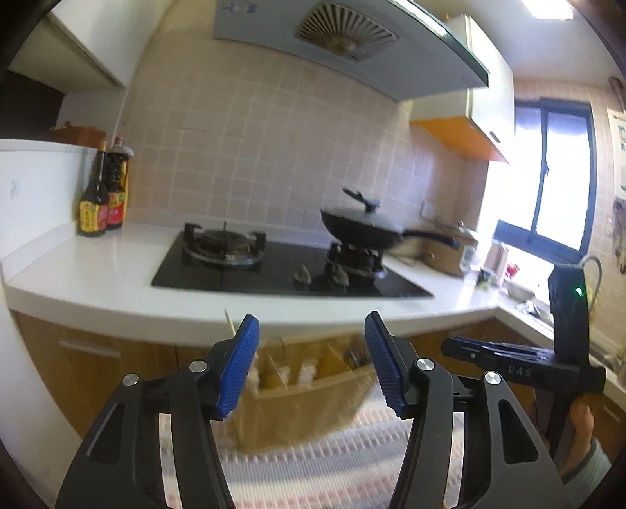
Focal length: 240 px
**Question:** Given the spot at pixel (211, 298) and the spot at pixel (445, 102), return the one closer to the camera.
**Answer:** Going with the spot at pixel (211, 298).

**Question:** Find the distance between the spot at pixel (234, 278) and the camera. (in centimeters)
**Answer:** Its depth is about 47.3 cm.

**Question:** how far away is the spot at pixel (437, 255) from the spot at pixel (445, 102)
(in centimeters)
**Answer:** Roughly 73.4 cm.

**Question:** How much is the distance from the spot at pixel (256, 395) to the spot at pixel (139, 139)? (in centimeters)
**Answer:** Around 89.1 cm.

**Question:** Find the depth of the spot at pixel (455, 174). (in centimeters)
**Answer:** About 121.2 cm.

